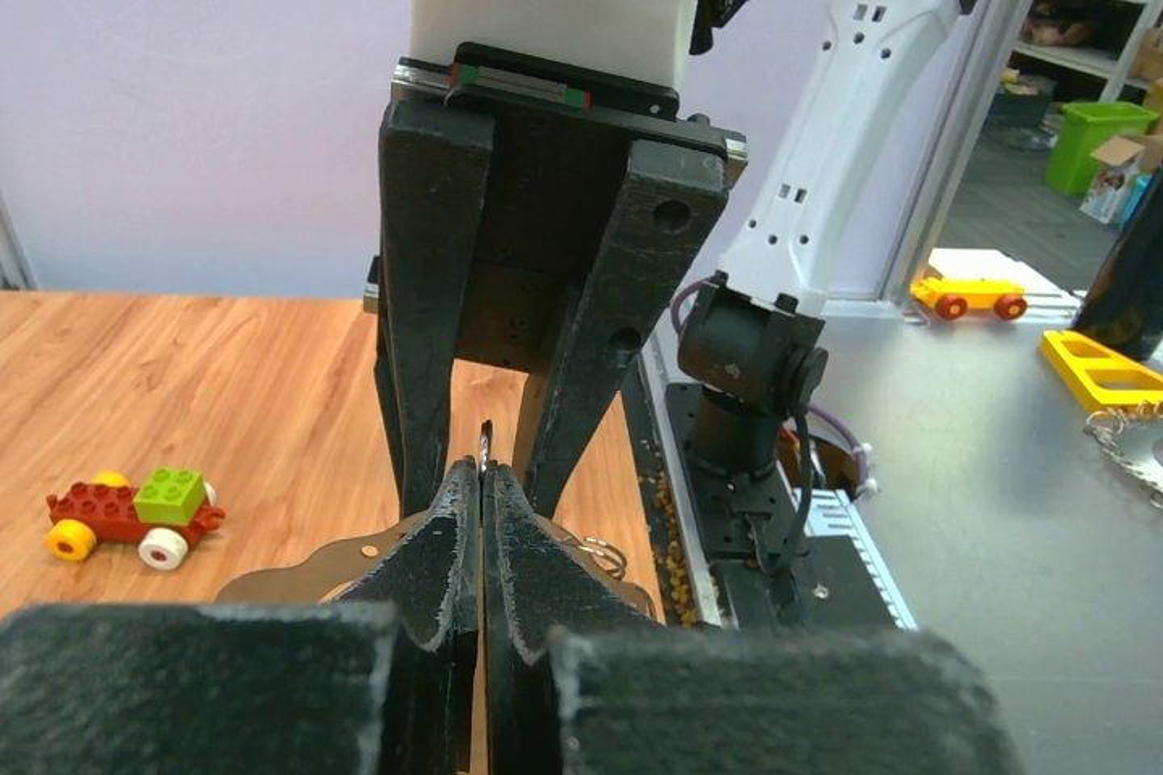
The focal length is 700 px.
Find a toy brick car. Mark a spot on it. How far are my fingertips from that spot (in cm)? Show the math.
Where the fingertips would meet: pixel (484, 475), depth ≈ 14.9 cm
Toy brick car: pixel (162, 515), depth ≈ 44.2 cm
Ahead = object depth - fingertip depth = 44.2 - 14.9 = 29.3 cm
Right of the fingertips ≈ -20.7 cm
Down from the fingertips ≈ 6.0 cm
Total distance = sqrt(ahead^2 + right^2 + down^2) = sqrt(29.3^2 + (-20.7)^2 + 6.0^2) = 36.4 cm
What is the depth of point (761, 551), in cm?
45.8
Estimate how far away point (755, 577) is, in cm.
45.3
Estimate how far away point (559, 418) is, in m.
0.170
